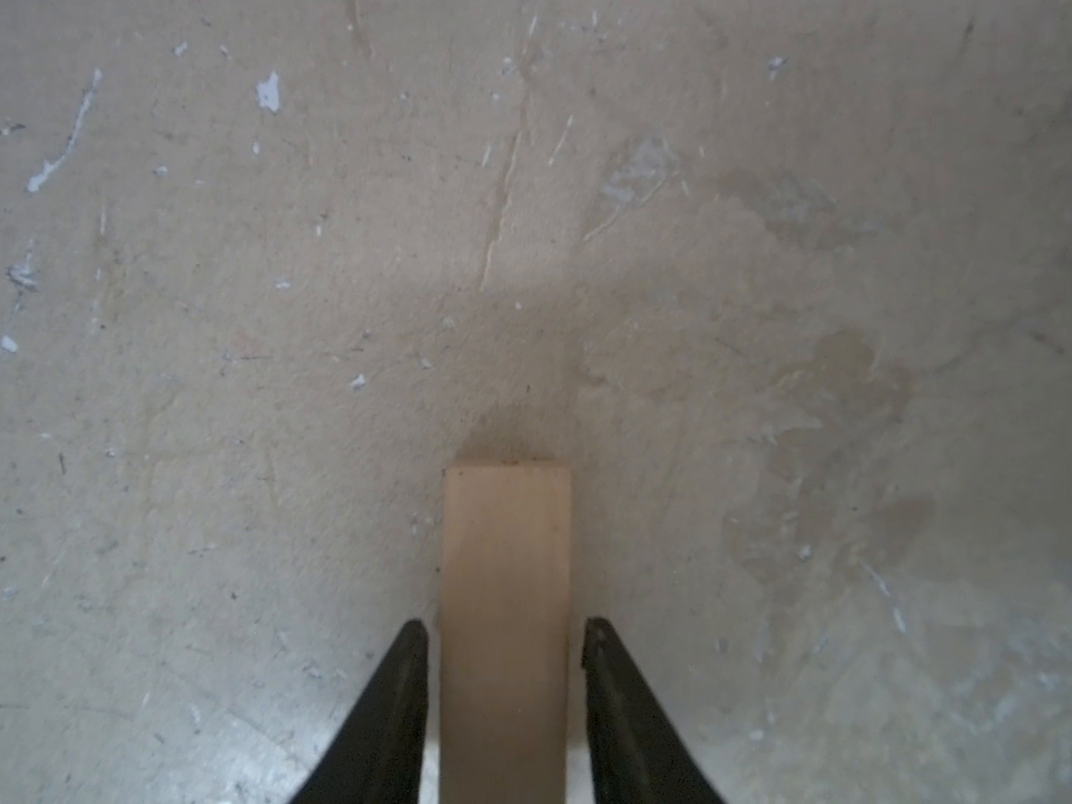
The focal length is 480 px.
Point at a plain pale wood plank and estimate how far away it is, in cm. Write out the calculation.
Location: (521, 577)
Opposite edges: (441, 632), (567, 633)
Span in pixels = √((567 − 441)² + (633 − 632)²) = 126 px
Physical span ≈ 2.4 cm
Distance = focal length × physical span ÷ span in pixels = 480 × 2.4 ÷ 126 = 9.1 cm
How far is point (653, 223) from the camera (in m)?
0.111
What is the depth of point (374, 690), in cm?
7.4
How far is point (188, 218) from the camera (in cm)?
10.9
